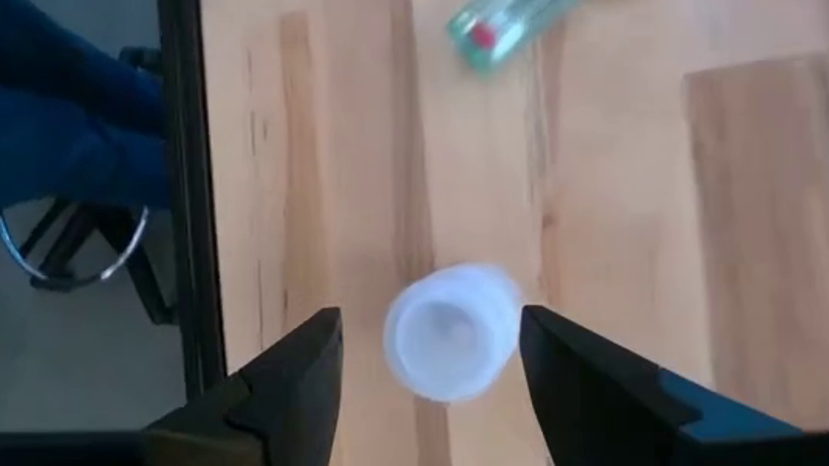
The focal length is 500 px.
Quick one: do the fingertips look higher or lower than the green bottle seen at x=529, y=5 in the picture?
Lower
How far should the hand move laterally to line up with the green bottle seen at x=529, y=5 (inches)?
Right 1.4 in
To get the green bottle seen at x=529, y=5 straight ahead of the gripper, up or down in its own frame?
Up
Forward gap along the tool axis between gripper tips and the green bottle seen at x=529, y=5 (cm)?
Around 8.8 cm
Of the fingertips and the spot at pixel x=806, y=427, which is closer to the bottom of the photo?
The spot at pixel x=806, y=427
